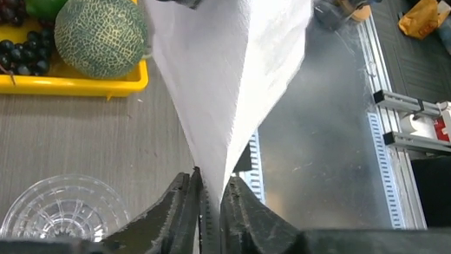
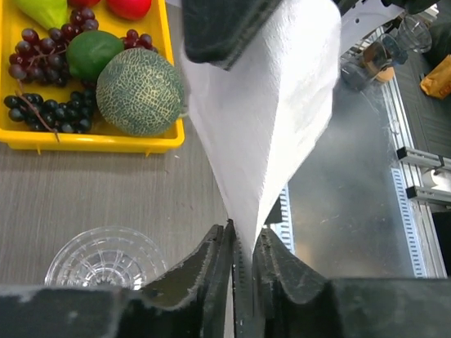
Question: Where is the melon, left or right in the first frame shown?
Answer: left

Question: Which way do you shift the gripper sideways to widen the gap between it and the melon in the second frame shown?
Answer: right

